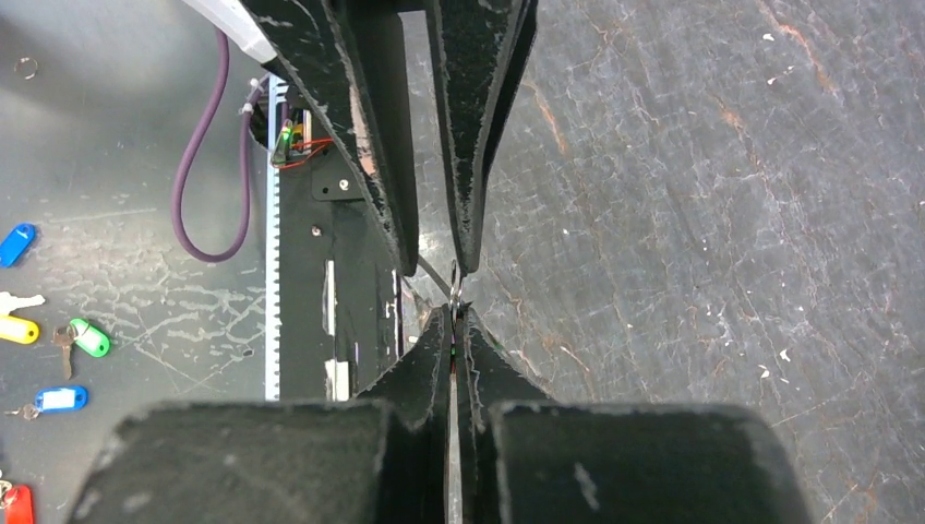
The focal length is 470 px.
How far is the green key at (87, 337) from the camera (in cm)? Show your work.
Physical size ≈ 4.7 cm
Endpoints: (70, 324), (107, 352)
Apparent size = √((107 − 70)² + (352 − 324)²) = 46 px
Distance = focal length × physical size ÷ apparent size = 470 × 4.7 ÷ 46 = 48.0 cm
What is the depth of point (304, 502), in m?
0.029
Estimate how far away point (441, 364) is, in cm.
9.7
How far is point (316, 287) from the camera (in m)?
0.451
